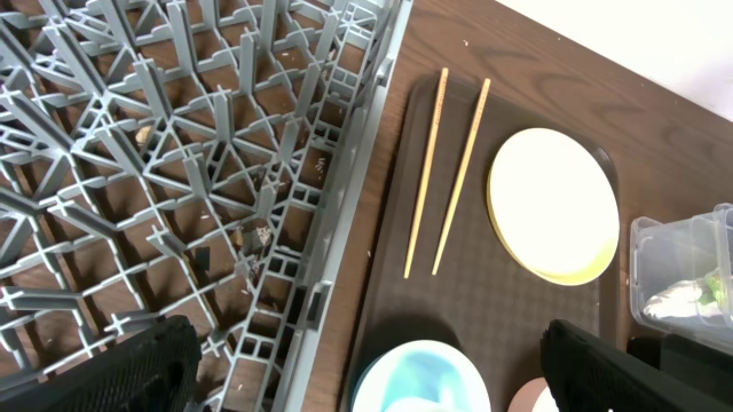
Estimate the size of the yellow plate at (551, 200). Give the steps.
Actual size ≈ 18.6 cm
Opposite edges: (516, 134), (589, 280)
Size in the image = √((589 - 516)² + (280 - 134)²) = 163 px
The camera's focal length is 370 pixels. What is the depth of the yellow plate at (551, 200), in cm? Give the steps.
Distance from the camera = focal length · actual size / size in the image = 370 · 18.6 / 163 = 42.2 cm
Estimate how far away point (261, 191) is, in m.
0.305
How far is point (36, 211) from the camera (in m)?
0.268
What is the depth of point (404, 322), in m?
0.351
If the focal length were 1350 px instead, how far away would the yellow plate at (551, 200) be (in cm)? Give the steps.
Distance from the camera = focal length · actual size / size in the image = 1350 · 18.6 / 163 = 154.0 cm
